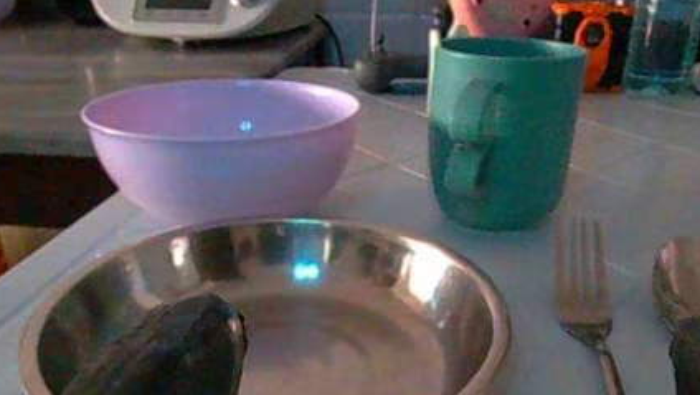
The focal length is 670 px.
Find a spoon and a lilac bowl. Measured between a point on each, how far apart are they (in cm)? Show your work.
Spoon: at (694, 278), depth ≈ 29.1 cm
Lilac bowl: at (220, 146), depth ≈ 29.2 cm
Offset across the image ≈ 21.3 cm
Depth offset = 29.2 - 29.1 = 0.1 cm
Total distance = √(offset across the image² + depth offset²) = √(21.3² + 0.1²) = 21.3 cm
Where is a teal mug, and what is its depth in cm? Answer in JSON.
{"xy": [504, 129], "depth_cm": 32.2}
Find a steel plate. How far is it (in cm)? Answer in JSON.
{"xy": [274, 342], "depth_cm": 26.2}
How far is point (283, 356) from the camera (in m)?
0.255
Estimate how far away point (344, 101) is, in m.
0.375
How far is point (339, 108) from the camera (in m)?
0.378
